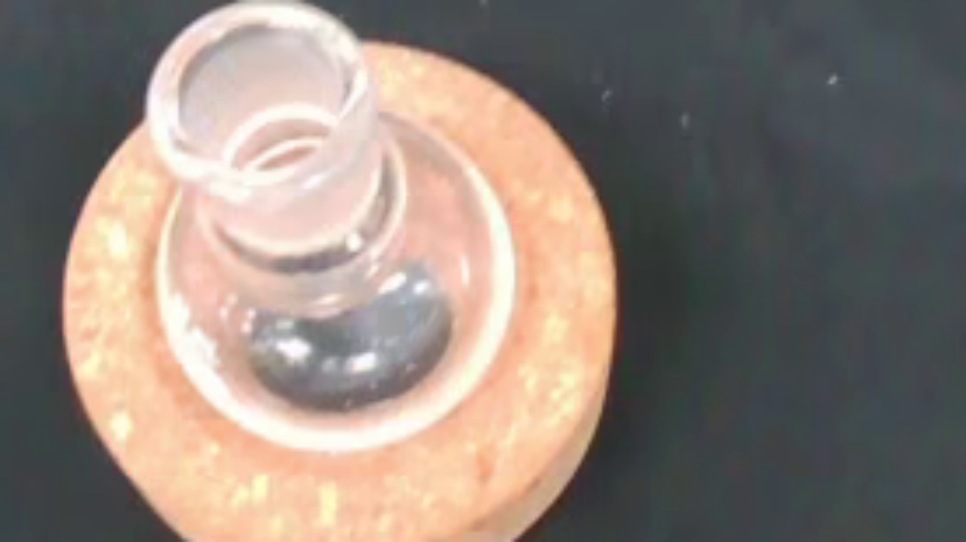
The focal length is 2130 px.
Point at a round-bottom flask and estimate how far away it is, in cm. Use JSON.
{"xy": [337, 246], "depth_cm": 26.8}
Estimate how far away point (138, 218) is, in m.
0.305
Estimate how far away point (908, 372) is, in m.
0.332
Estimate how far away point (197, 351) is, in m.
0.295
